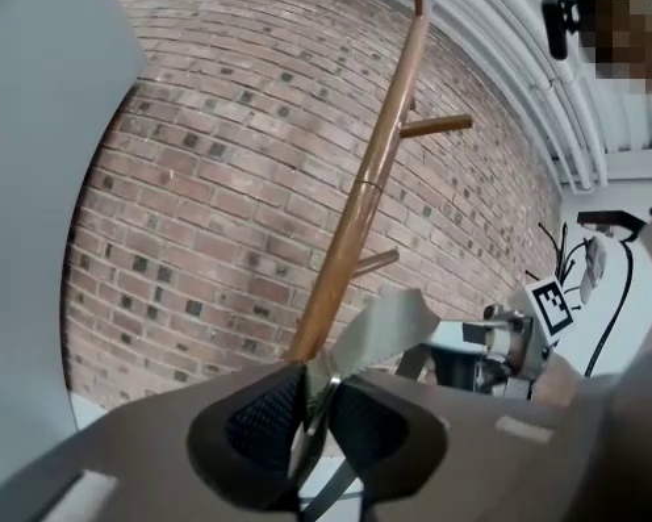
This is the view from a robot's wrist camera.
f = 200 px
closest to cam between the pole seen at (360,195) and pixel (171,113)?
The pole seen at (360,195), I think.
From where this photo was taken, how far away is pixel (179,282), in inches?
I'd estimate 17.0 inches.
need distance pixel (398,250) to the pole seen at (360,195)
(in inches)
My estimate is 18.3 inches.
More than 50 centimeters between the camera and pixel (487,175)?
Yep
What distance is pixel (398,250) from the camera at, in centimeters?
Roughly 61.1 centimeters.
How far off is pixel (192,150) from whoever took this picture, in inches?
I'd say 16.0 inches.
